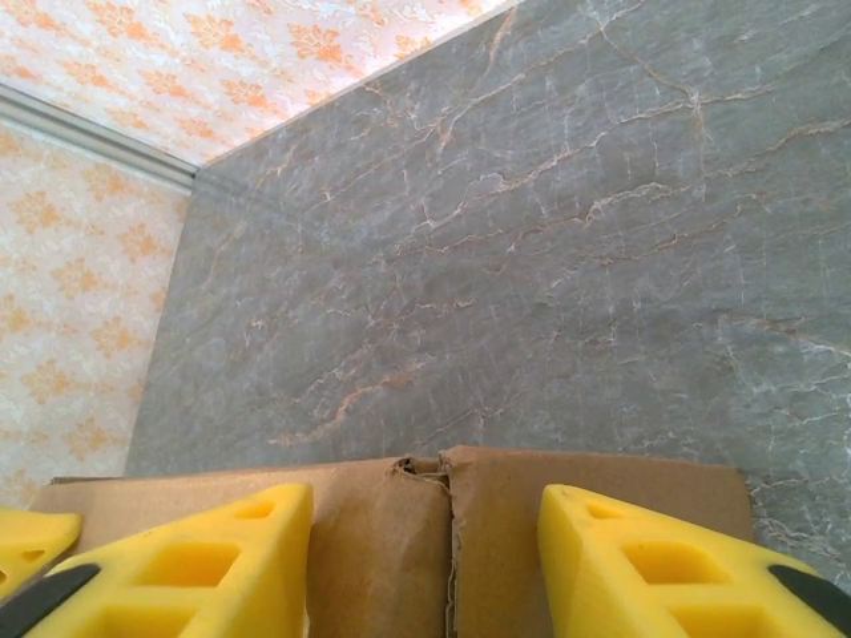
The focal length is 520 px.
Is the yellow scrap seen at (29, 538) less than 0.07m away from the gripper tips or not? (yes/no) No
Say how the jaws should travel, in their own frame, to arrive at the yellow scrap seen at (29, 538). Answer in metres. It's 0.148m left, 0.085m down and 0.066m forward.
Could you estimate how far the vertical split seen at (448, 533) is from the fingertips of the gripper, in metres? That's about 0.010m.
